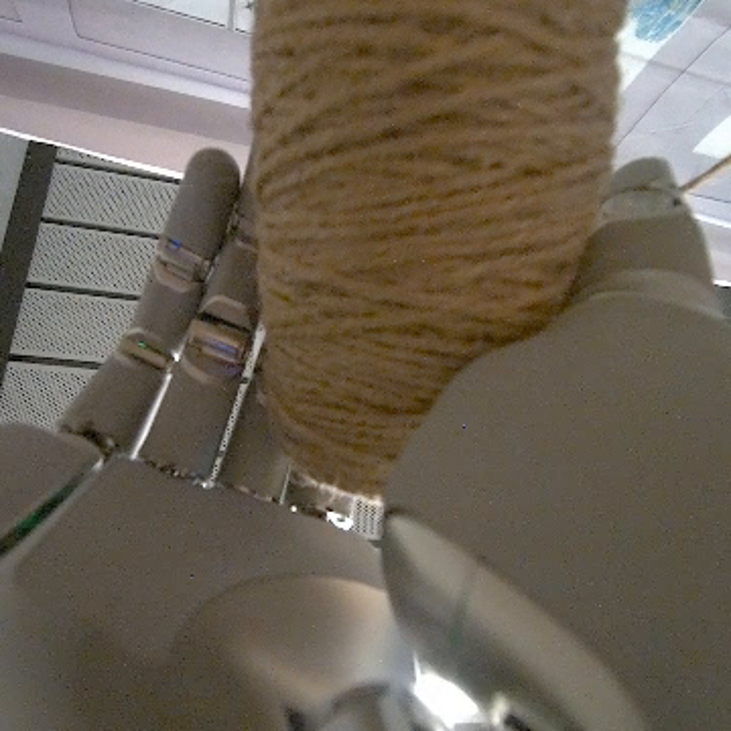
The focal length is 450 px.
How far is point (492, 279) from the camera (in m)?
0.067
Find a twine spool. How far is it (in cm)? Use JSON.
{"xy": [435, 104], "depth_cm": 6.1}
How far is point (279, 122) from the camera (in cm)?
7.3
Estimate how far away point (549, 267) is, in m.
0.068
